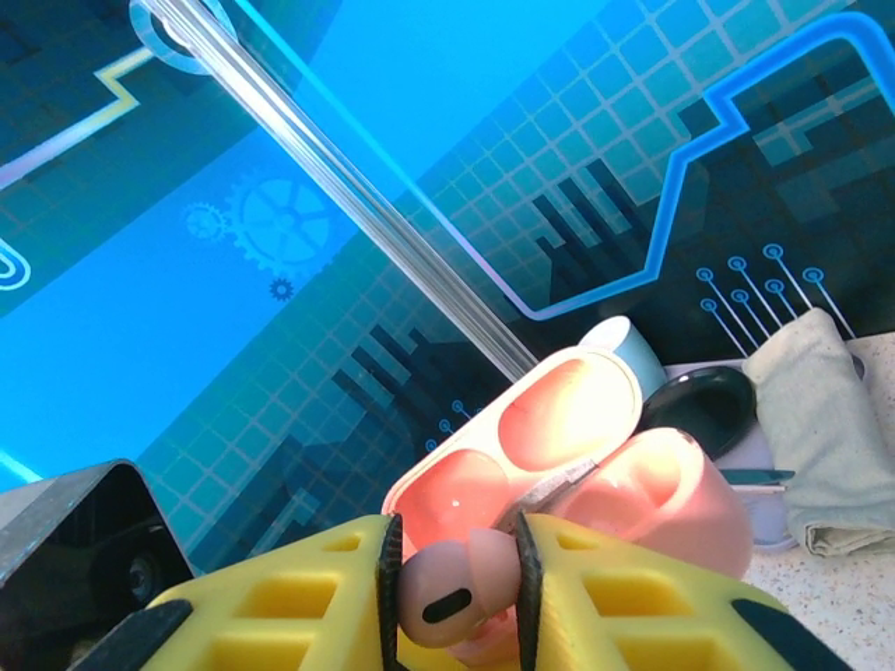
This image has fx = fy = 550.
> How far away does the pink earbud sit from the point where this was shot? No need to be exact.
The depth is 8 cm.
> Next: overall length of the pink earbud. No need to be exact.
Around 2 cm long.
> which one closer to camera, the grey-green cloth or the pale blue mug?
It's the grey-green cloth.
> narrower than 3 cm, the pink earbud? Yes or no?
Yes.
